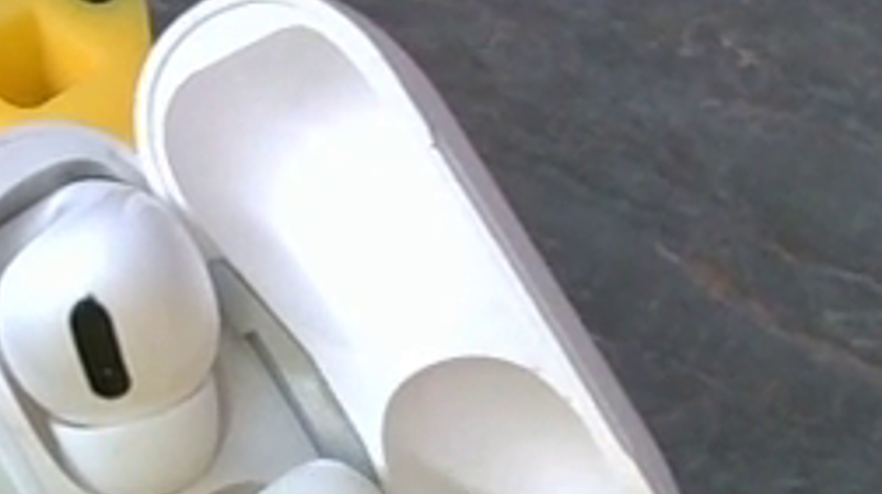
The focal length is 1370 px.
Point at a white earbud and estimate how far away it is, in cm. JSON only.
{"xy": [103, 299], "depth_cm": 9.4}
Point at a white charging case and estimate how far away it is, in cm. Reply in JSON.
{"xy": [407, 341], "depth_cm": 10.1}
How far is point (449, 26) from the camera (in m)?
0.62
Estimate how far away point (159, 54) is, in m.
0.10
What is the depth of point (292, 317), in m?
0.10
